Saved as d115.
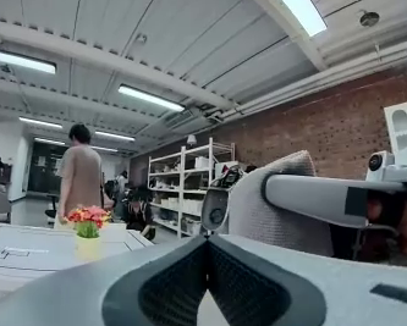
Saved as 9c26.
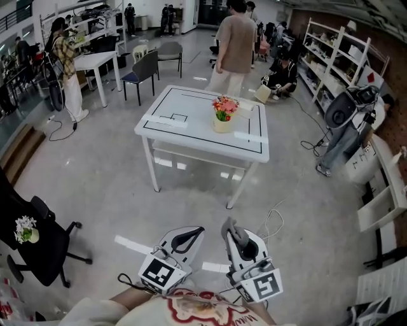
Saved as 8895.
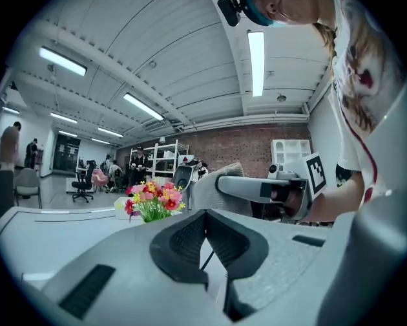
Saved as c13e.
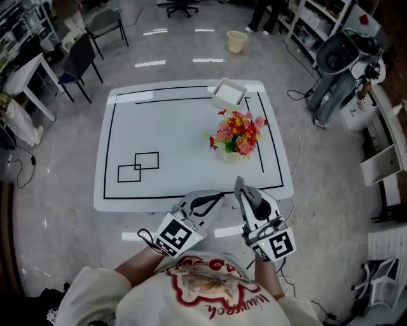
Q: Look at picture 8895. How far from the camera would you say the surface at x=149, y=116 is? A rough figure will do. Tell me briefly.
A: The surface at x=149, y=116 sits about 3.2 metres away.
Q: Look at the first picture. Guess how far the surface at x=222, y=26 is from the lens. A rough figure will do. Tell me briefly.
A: Roughly 1.9 metres.
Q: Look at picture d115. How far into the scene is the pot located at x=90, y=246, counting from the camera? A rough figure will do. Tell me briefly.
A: Its depth is about 0.6 metres.
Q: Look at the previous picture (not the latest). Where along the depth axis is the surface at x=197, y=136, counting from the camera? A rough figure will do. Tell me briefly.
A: Depth: 3.5 metres.
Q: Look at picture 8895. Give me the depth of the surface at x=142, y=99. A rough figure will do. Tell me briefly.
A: Estimated at 2.2 metres.
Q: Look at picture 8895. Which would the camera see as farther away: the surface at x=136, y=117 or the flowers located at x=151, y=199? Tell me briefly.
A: Probably the surface at x=136, y=117.
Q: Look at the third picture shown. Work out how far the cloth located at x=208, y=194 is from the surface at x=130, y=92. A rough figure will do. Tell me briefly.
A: Close to 3.3 metres.
